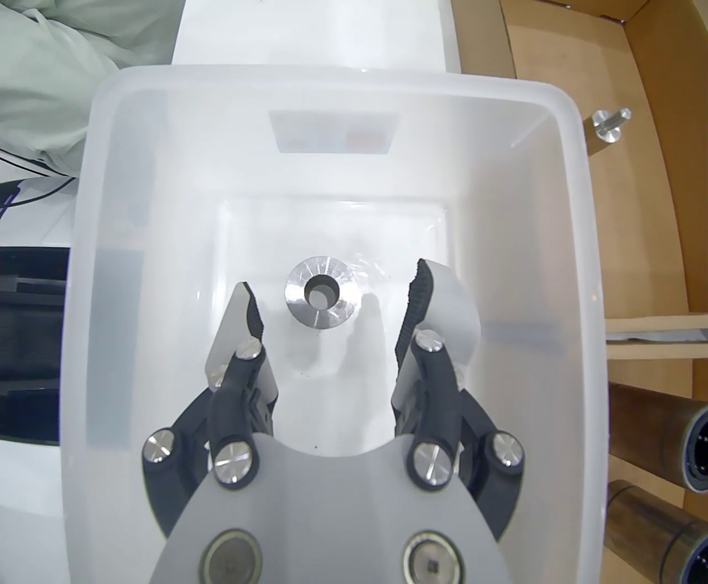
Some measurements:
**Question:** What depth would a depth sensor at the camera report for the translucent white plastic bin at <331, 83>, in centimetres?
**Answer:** 10.3

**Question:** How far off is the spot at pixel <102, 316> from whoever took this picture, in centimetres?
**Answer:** 9.7

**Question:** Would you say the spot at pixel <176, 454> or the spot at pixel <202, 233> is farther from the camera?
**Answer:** spot at pixel <202, 233>

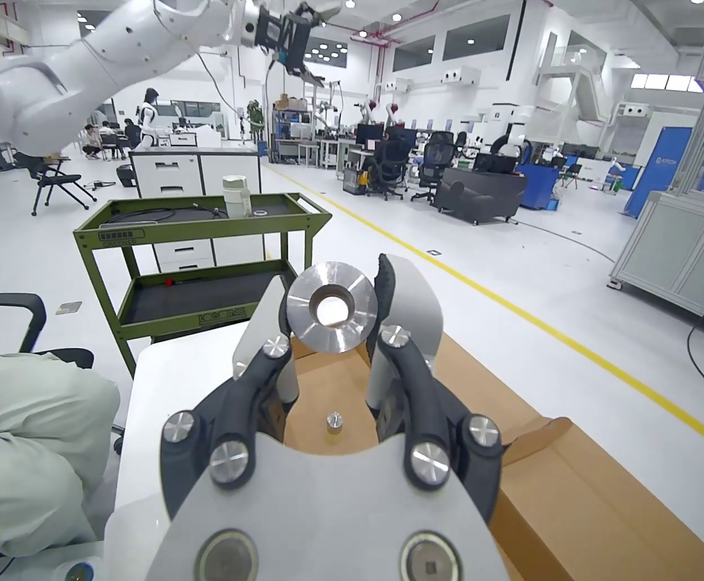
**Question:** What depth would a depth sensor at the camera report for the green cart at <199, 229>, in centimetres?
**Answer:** 74.5

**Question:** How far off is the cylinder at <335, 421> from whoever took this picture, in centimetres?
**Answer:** 41.3

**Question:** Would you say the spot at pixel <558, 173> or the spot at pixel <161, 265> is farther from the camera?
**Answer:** spot at pixel <558, 173>

